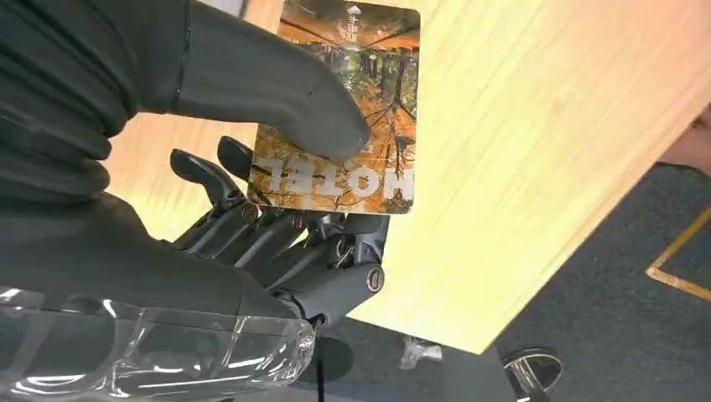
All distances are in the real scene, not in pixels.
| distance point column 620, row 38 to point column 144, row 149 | 41.6 cm |
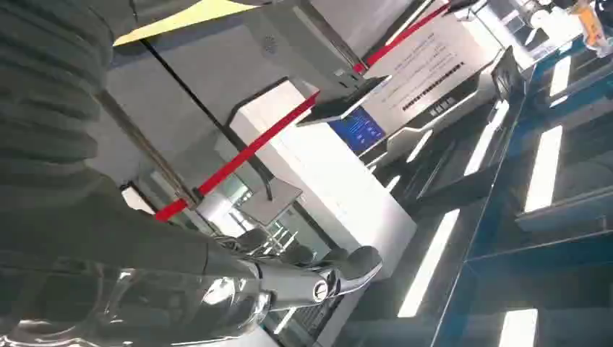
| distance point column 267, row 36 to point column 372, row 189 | 300.1 cm |
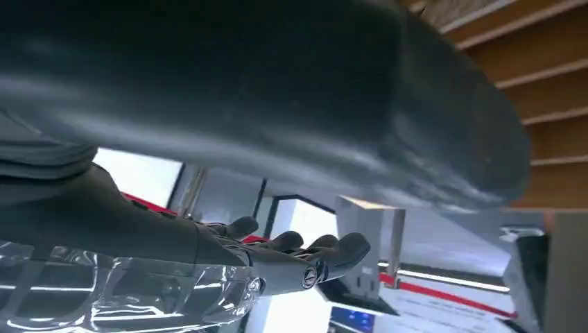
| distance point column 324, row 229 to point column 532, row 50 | 394.0 cm |
